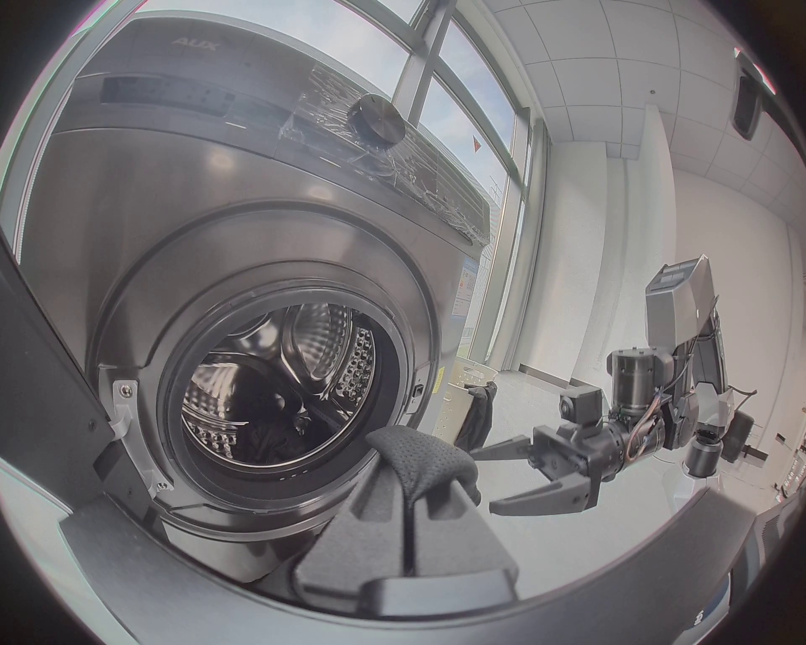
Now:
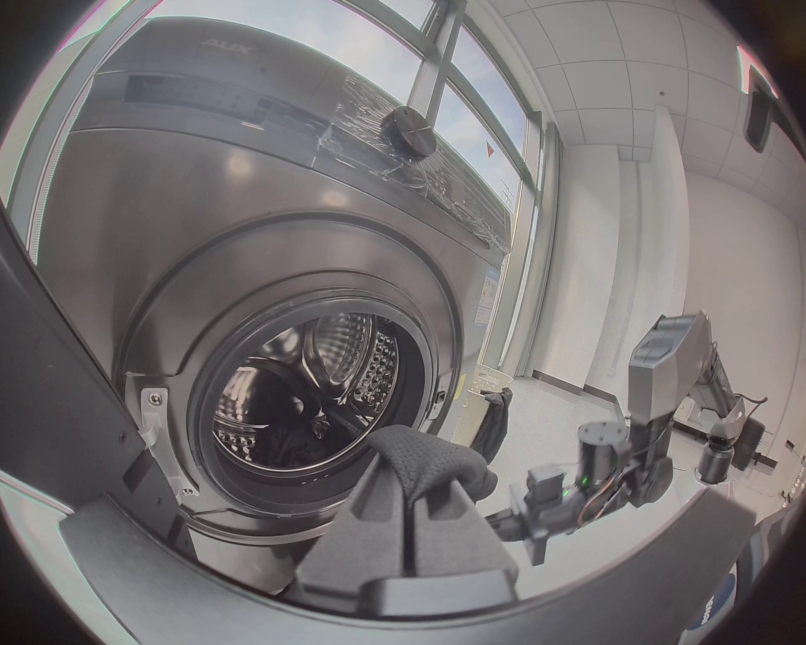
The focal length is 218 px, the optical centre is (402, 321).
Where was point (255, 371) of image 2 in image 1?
[235, 367]
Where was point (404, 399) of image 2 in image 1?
[381, 393]
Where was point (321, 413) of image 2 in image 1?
[303, 409]
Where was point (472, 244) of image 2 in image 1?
[446, 234]
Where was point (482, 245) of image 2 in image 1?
[458, 235]
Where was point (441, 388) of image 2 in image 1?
[418, 382]
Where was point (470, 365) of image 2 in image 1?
[450, 358]
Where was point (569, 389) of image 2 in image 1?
[555, 382]
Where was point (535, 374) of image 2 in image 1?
[522, 368]
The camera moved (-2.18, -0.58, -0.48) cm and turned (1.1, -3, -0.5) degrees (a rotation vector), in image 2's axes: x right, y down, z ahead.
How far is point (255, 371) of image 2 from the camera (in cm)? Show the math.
In image 1: (235, 367)
Lens distortion: too large to triangulate
Estimated depth ~ 41.7 cm
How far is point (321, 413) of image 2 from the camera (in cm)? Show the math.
In image 1: (303, 409)
Lens distortion: too large to triangulate
Estimated depth ~ 55.9 cm
